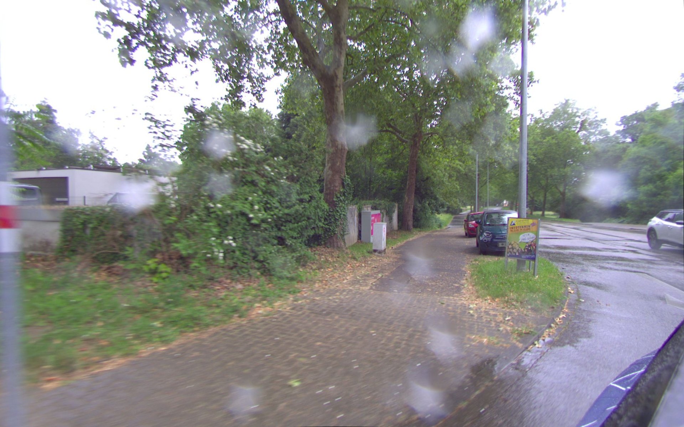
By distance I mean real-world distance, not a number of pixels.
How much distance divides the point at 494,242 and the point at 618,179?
46130mm

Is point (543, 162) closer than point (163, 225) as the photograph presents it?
No

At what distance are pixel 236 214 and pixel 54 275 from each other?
2883mm

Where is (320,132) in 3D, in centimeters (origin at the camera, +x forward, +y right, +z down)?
(896, -43, -188)

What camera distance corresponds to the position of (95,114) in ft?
19.7

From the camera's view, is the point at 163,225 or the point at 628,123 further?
the point at 628,123

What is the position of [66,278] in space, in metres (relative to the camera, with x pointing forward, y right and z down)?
(5.08, -3.88, 0.95)

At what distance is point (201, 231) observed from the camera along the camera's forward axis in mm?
5371

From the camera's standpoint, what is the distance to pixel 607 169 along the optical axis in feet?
165

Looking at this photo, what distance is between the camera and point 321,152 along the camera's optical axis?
338 inches

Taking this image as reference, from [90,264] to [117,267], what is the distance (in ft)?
2.09

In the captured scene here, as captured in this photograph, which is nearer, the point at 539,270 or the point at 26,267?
the point at 26,267

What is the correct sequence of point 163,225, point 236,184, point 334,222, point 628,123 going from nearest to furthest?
point 163,225 → point 236,184 → point 334,222 → point 628,123

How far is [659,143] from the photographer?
3634 centimetres

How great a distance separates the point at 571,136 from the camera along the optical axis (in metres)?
52.6

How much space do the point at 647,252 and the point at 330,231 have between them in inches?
447

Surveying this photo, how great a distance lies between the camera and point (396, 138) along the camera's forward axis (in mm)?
30982

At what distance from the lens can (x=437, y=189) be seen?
1458 inches

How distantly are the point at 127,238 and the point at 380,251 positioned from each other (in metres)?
7.32

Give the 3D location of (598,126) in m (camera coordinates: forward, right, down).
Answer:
(57.30, 42.32, -12.89)

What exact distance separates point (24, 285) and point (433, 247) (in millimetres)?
12823

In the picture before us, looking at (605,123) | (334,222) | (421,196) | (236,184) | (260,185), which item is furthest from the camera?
(605,123)

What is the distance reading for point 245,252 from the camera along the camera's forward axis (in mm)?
7073
